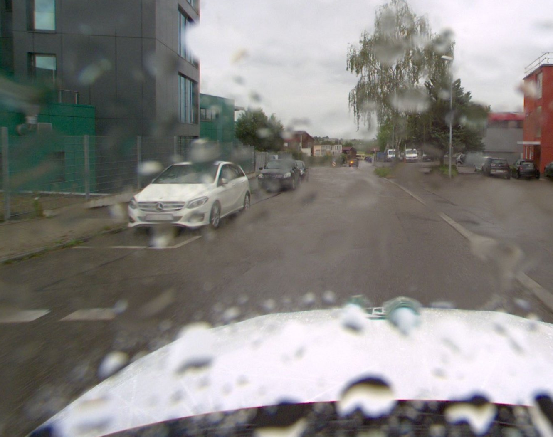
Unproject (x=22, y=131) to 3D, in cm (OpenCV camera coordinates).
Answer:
(-1031, -381, 1984)

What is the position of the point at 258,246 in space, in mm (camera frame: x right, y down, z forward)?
(-250, 470, 7695)

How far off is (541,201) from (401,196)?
18.2 feet

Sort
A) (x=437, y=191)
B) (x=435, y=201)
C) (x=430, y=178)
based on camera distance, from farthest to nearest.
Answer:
(x=430, y=178) → (x=437, y=191) → (x=435, y=201)

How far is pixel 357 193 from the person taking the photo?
18.2 metres

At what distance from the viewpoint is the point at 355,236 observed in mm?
7852

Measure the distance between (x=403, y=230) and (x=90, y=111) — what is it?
1958 cm

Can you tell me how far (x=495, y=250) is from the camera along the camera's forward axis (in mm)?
5960

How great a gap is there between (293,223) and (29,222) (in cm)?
617

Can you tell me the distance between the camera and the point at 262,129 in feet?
166

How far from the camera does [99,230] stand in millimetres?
9855

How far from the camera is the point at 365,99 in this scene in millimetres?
29351

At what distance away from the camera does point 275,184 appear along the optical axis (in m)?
20.7

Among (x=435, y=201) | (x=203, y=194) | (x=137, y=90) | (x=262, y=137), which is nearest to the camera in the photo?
(x=203, y=194)

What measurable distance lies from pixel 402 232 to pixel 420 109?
22833 millimetres

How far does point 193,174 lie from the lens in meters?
9.66

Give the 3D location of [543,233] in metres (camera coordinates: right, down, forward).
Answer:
(5.02, 0.37, 6.84)

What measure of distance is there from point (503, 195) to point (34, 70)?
23.5 metres

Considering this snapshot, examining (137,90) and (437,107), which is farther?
(437,107)

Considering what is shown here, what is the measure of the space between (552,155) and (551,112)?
12.1 ft

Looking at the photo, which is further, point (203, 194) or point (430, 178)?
point (430, 178)

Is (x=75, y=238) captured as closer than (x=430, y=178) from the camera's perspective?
Yes

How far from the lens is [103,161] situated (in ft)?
45.5
